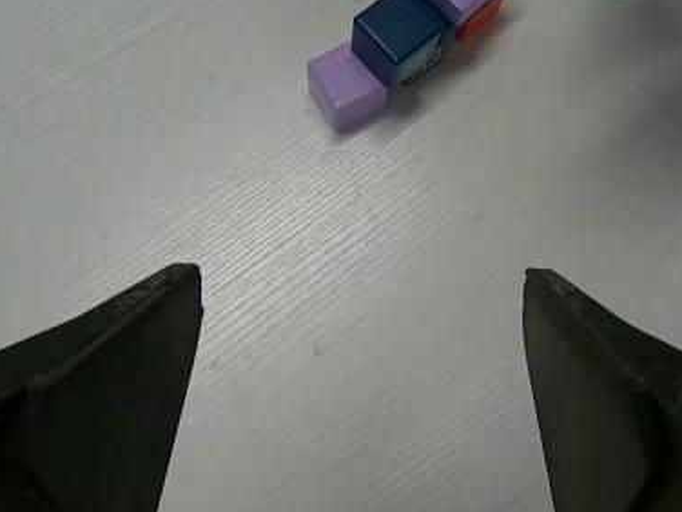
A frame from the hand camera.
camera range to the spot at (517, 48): 0.375 m
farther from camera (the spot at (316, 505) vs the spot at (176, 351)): The spot at (316, 505)
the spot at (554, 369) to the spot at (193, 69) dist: 0.298 m
